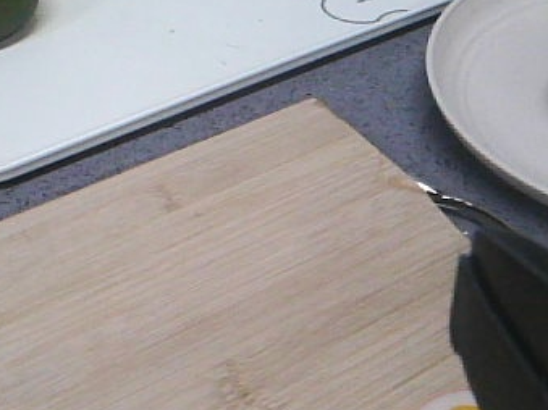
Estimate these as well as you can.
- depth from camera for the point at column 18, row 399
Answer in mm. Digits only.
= 277
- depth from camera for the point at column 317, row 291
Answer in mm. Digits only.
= 312
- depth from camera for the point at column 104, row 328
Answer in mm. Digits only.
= 299
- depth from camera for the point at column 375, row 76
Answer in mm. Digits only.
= 440
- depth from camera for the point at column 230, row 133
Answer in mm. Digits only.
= 379
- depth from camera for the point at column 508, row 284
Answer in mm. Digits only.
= 97
